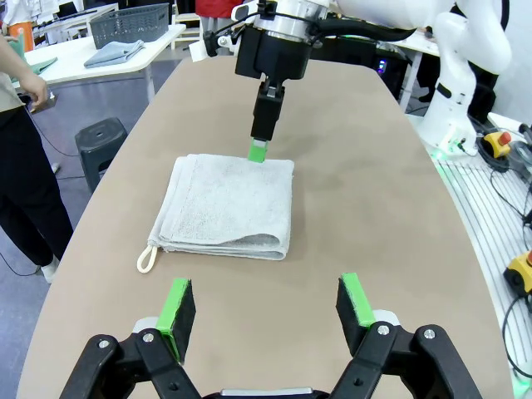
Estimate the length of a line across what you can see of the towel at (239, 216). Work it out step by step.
Real span ≈ 18.1 cm
Opposite edges: (160, 212), (290, 219)
Span in pixels = sqrt((290 - 160)^2 + (219 - 212)^2) = 130 px
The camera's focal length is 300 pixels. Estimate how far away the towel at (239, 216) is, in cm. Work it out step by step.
Distance = focal length * real span / span in pixels = 300 * 18.1 / 130 = 41.8 cm
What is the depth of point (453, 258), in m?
0.372
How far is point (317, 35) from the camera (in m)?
0.319
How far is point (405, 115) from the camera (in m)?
0.645
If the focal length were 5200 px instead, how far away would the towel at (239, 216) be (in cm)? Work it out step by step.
Distance = focal length * real span / span in pixels = 5200 * 18.1 / 130 = 724.0 cm
